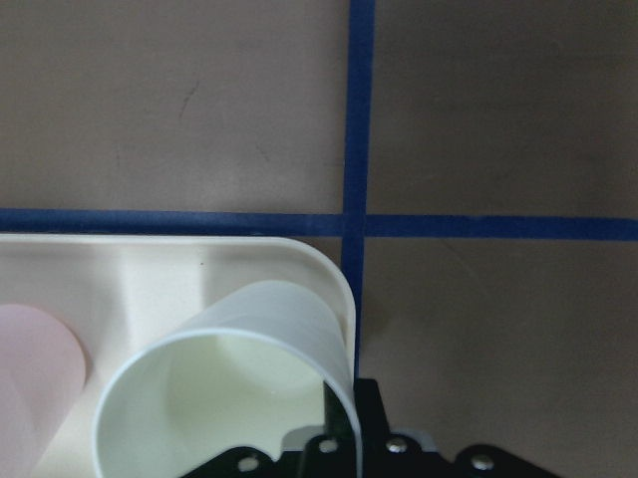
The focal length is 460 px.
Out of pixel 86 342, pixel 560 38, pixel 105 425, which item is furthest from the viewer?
pixel 86 342

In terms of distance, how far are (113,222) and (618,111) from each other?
0.712ft

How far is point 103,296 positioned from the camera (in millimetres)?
204

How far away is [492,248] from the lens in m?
0.202

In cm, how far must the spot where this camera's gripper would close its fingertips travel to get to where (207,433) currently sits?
6.0

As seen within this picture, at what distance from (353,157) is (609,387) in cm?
16.3

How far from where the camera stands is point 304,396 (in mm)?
204

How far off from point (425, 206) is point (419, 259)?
0.023m

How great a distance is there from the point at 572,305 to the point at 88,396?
0.226 meters

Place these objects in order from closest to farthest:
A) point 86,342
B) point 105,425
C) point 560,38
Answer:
point 105,425, point 560,38, point 86,342

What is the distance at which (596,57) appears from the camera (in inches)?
7.29

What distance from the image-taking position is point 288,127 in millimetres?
190

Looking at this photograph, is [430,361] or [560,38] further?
[430,361]

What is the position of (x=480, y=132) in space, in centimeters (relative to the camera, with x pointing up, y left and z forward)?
(4.5, -6.6, 19.1)

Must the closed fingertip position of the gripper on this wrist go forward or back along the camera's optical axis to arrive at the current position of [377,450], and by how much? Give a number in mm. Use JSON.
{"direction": "back", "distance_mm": 48}

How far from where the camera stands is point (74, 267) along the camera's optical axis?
0.657 ft

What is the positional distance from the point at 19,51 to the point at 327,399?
0.586ft

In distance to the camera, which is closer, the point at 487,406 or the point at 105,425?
the point at 105,425

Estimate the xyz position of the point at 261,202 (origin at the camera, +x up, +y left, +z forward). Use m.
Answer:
(0.016, 0.025, 0.197)

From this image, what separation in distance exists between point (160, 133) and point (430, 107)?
11.1 centimetres

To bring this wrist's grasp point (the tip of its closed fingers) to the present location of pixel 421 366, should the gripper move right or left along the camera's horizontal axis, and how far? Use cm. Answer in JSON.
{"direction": "right", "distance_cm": 3.4}

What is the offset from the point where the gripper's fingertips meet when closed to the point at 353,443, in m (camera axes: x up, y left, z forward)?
(0.006, 0.004, -0.043)

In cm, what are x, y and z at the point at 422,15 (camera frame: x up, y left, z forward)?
(8.9, -3.9, 18.1)

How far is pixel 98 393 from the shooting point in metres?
0.215

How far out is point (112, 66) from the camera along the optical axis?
184 mm

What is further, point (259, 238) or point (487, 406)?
point (487, 406)

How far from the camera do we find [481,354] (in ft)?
0.699
